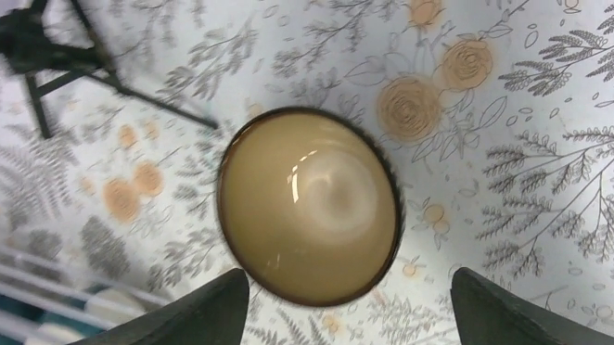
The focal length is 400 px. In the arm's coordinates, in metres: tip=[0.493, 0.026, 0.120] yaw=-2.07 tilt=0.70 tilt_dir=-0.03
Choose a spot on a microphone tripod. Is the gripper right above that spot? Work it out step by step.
Microphone tripod: pixel (48, 56)
Going straight down, the gripper lands at: (393, 233)
Offset right in the picture ≈ -0.228 m
Offset up in the picture ≈ 0.099 m
Picture right, in the arm's axes = (cos(yaw), sin(yaw)) = (cos(-2.07), sin(-2.07)) = (-0.479, -0.878)
Picture up, in the arm's axes = (-sin(yaw), cos(yaw)) = (0.878, -0.479)
Move = offset right × picture right + offset up × picture up = -0.228 × (-0.479, -0.878) + 0.099 × (0.878, -0.479) = (0.196, 0.153) m
New position = tip + move = (0.493, 0.026) + (0.196, 0.153) = (0.689, 0.179) m
Length of the move = √(0.196² + 0.153²) = 0.249 m
Lined up (within 0.02 m)? 0.249 ≥ 0.02, so no
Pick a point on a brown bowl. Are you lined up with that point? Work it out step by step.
Brown bowl: pixel (310, 207)
Going straight down, the gripper lands at: (393, 233)
Offset right in the picture ≈ -0.069 m
Offset up in the picture ≈ 0.000 m
Picture right, in the arm's axes = (cos(yaw), sin(yaw)) = (cos(-2.07), sin(-2.07)) = (-0.479, -0.878)
Picture up, in the arm's axes = (-sin(yaw), cos(yaw)) = (0.878, -0.479)
Move = offset right × picture right + offset up × picture up = -0.069 × (-0.479, -0.878) + 0.000 × (0.878, -0.479) = (0.033, 0.061) m
New position = tip + move = (0.493, 0.026) + (0.033, 0.061) = (0.526, 0.087) m
Length of the move = √(0.033² + 0.061²) = 0.069 m
Lined up (within 0.02 m)? 0.069 ≥ 0.02, so no
